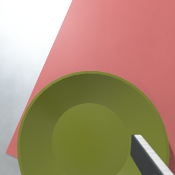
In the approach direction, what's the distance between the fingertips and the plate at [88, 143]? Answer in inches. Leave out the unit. 4.1
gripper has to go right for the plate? yes
